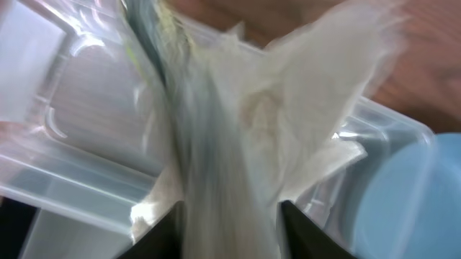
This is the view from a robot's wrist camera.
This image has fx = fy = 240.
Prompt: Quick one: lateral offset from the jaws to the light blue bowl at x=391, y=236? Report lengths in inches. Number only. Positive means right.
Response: +7.3

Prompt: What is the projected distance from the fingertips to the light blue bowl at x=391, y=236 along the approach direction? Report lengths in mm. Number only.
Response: 117

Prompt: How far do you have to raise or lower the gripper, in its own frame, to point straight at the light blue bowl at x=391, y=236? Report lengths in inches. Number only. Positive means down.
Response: +6.2

